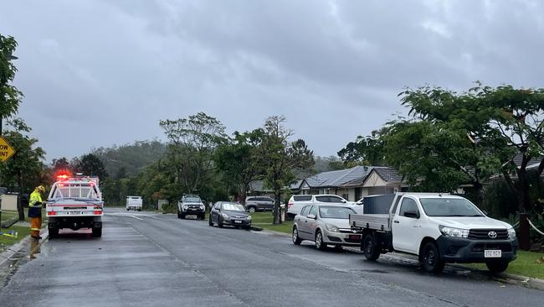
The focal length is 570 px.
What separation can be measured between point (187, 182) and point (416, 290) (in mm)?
56039

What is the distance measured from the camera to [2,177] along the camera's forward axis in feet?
94.8

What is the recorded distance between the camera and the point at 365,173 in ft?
162

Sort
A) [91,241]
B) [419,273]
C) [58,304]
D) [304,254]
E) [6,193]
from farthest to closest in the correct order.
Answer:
[6,193], [91,241], [304,254], [419,273], [58,304]

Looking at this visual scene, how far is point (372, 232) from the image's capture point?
15711mm

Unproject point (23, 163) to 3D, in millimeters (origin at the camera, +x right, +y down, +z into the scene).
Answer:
(-12009, 505, 27594)

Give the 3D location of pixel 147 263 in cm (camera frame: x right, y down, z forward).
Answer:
(-305, 270, 1402)

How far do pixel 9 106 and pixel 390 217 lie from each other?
10.4 m

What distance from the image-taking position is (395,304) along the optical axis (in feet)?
29.1

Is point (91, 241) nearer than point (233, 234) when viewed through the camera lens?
Yes

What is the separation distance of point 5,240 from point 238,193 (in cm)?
4357

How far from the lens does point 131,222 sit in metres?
34.6

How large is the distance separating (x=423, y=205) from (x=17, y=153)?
20949 mm

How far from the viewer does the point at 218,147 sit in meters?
61.3

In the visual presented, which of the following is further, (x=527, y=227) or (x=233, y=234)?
(x=233, y=234)

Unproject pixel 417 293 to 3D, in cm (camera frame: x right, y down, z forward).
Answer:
(257, 247, 1014)

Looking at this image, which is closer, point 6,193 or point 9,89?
point 9,89

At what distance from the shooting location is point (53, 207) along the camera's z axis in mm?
21234

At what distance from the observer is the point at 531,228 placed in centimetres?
1848

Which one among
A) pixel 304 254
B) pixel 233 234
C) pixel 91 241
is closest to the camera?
pixel 304 254

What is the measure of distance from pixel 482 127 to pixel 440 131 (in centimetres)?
267

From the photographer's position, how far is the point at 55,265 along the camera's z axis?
1376 cm

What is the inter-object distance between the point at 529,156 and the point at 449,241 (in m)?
8.84
